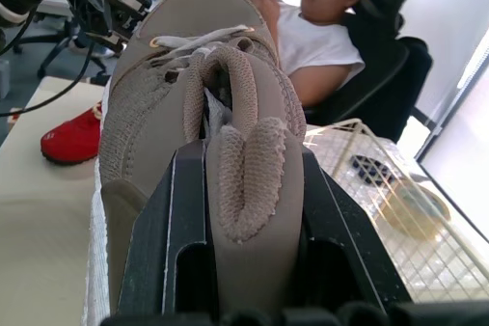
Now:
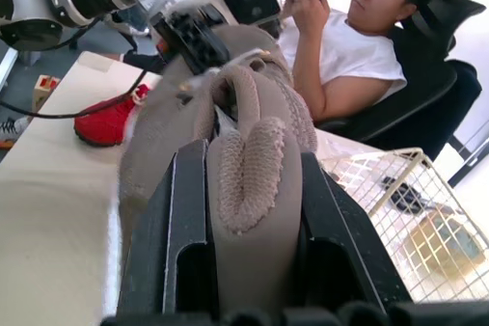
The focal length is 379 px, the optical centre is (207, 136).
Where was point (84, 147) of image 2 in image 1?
[53, 167]
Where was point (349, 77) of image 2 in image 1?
[309, 67]
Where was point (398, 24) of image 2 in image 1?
[349, 10]
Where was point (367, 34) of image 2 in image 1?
[321, 24]
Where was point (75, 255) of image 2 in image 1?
[53, 270]
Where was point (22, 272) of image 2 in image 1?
[2, 293]
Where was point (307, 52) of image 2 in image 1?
hidden
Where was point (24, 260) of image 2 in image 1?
[3, 282]
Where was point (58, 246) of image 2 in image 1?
[35, 264]
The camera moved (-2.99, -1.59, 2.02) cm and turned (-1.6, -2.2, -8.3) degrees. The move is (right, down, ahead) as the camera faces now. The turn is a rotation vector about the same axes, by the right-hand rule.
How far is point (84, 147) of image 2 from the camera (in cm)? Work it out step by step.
In image 1: (53, 167)
Lens distortion: small
With the camera's turn undone = (53, 167) rotated by (1.6, 2.2, 8.3) degrees = (68, 135)
Disparity in x = 68 - 84 = -16 px
Pixels from centre = 68 - 207 = -139 px
Depth = (focal length · move right - pixels from centre · move ahead) / disparity = (379 · (-2.99) - (-139) · 2.02) / (-16) = (-1133.21 - (-280.78)) / (-16) = -852.43 / (-16) = 53.3 cm
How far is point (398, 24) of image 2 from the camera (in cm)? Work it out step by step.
In image 1: (349, 10)
Lens distortion: small
With the camera's turn undone = (349, 10) rotated by (1.6, 2.2, 8.3) degrees = (385, 20)
Disparity in x = 385 - 398 = -13 px
Pixels from centre = 385 - 207 = 178 px
Depth = (focal length · move right - pixels from centre · move ahead) / disparity = (379 · (-2.99) - 178 · 2.02) / (-13) = (-1133.21 - 359.56) / (-13) = -1492.77 / (-13) = 114.8 cm
